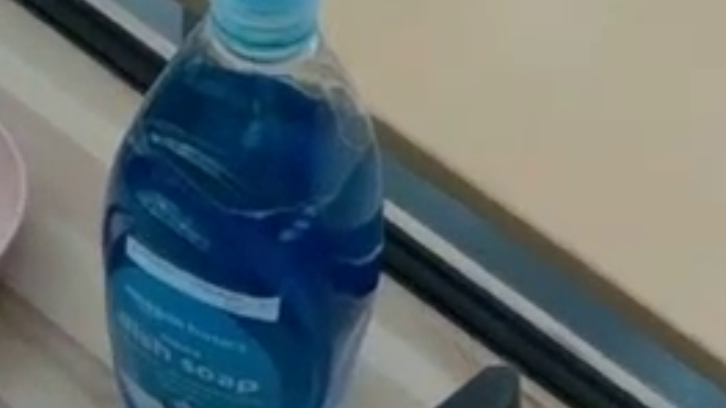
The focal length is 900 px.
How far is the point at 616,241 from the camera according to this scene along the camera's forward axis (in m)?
0.578

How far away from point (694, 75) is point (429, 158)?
0.823 ft

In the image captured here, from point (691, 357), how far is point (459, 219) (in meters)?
0.176

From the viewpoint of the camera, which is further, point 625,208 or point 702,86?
point 702,86

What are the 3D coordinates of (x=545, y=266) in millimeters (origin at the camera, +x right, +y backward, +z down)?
(120, -578, 41)

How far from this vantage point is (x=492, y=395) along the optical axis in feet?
0.301

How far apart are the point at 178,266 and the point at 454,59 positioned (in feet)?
1.256

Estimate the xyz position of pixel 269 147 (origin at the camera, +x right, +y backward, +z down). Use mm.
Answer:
(-27, -293, -17)

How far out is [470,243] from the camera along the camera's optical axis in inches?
22.52

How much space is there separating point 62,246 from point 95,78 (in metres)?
0.125

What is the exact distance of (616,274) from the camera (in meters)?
0.562

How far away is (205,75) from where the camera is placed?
0.289 metres

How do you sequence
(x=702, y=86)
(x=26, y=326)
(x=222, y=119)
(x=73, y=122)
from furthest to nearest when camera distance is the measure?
(x=702, y=86), (x=73, y=122), (x=26, y=326), (x=222, y=119)

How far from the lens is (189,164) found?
29.9 cm

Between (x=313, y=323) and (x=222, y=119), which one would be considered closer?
(x=222, y=119)

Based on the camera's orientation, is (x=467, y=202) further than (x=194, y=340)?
Yes

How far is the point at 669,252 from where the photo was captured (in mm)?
580

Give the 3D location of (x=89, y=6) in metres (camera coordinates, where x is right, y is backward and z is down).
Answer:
(-0.165, -0.616, -0.123)

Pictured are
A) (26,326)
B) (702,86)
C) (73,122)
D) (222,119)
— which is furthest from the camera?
(702,86)

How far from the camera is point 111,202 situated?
1.108ft

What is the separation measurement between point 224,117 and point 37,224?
0.902 feet

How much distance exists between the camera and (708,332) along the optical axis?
0.543 m

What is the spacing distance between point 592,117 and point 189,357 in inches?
15.26
